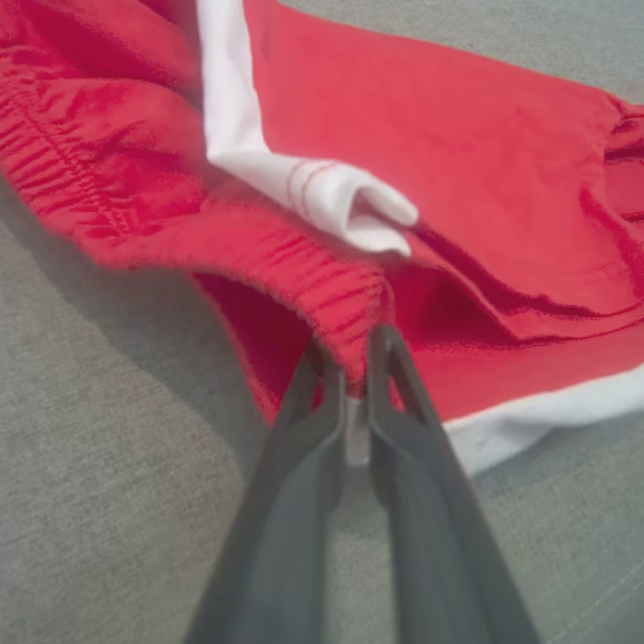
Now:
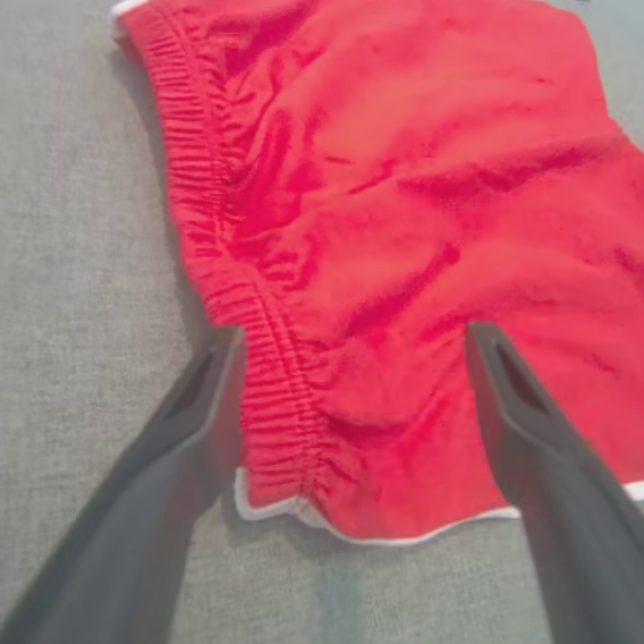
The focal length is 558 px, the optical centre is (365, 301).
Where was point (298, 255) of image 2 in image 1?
moved
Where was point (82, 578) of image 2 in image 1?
on the gripper
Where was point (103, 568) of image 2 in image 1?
on the gripper
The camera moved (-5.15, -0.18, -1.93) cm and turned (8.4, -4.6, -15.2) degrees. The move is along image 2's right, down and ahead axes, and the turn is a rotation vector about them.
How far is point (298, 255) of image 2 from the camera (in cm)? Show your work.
Match in image 1: it moved, so can't triangulate
Depth by eye ~ 16.3 cm
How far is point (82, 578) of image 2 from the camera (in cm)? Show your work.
Match in image 1: it moves with the camera, so can't triangulate
Depth by eye ~ 6.0 cm
